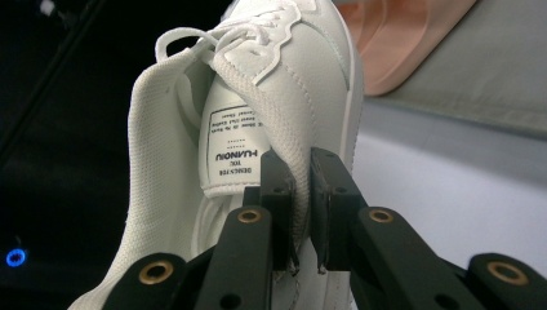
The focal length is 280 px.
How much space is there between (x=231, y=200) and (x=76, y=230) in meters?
1.507

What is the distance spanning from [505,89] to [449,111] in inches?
2.07

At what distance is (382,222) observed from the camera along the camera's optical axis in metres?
0.068

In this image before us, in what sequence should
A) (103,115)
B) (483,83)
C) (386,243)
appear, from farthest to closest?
(103,115) → (483,83) → (386,243)

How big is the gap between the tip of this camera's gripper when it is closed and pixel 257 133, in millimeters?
27

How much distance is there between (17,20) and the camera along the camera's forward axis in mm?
964

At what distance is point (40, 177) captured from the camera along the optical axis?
3.821 feet

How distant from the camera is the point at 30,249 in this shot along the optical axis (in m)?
1.248

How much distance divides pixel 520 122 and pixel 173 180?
1.044 feet

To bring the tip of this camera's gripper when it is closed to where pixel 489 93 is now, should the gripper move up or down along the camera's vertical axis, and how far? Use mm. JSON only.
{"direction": "up", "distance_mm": 72}

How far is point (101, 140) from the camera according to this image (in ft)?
3.996

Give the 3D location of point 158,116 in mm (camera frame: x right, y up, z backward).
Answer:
(-53, 17, -129)

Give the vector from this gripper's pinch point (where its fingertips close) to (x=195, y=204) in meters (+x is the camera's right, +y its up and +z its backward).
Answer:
(-0.052, -0.021, -0.044)

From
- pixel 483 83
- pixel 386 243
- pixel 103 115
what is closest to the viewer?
pixel 386 243

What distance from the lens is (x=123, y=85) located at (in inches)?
46.59

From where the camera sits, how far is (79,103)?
113.4 cm

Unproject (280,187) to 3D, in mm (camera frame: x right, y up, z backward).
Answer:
(2, -10, -83)

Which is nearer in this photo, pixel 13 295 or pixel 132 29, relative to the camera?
pixel 132 29

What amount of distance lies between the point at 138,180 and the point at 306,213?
0.244 ft

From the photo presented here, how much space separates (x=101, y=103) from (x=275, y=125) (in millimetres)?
1302

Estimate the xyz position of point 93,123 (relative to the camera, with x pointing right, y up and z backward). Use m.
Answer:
(-0.760, 0.132, -1.180)

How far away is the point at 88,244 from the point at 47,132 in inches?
22.76

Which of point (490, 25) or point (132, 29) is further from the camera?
point (132, 29)

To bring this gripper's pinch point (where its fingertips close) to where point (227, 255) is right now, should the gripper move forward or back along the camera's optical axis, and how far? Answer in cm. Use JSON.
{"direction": "back", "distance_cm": 5.3}

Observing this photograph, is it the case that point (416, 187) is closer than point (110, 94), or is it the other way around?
point (416, 187)

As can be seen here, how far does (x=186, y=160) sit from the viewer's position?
0.500 feet

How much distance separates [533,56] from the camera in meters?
0.286
